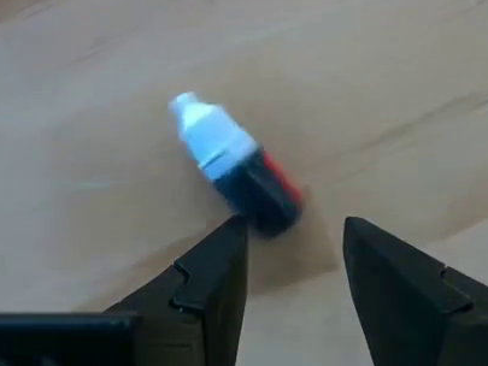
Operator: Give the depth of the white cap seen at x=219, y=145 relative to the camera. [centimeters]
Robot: 11.5 cm
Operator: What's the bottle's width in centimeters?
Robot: 1.8 cm
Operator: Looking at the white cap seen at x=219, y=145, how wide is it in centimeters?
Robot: 1.5 cm
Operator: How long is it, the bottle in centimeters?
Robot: 5.4 cm
